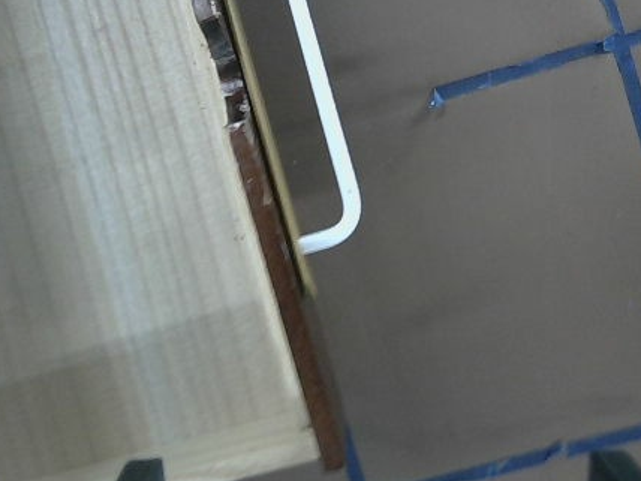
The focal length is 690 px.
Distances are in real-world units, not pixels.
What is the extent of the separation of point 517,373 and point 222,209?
23.1 centimetres

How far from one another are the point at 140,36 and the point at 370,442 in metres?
0.289

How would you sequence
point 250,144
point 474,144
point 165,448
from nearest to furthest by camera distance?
1. point 250,144
2. point 165,448
3. point 474,144

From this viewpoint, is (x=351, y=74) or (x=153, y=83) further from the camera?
(x=351, y=74)

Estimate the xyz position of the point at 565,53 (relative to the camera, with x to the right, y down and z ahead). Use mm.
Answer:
(154, -118, 431)

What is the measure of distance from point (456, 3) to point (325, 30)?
0.278ft

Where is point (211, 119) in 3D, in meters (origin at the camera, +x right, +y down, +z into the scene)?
(-0.052, -0.058, 0.330)

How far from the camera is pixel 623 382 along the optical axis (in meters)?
0.440

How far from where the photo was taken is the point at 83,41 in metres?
0.332

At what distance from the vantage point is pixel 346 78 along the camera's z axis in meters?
0.445

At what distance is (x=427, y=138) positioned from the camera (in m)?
0.443

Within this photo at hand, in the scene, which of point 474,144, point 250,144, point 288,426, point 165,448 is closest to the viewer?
point 250,144

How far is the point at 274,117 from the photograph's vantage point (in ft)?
1.481

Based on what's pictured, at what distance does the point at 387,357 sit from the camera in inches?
17.85

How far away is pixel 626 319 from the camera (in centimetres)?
43.8

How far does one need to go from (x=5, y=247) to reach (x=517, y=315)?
30.2 centimetres

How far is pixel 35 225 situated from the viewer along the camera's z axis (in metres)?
0.337

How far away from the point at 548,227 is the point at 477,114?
0.085 meters

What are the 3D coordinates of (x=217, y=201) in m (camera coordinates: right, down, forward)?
(-0.049, -0.019, 0.331)

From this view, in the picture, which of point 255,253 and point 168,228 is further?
point 168,228

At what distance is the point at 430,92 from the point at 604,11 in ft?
0.389

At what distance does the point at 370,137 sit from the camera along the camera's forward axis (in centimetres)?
44.6

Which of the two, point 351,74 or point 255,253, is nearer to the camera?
point 255,253
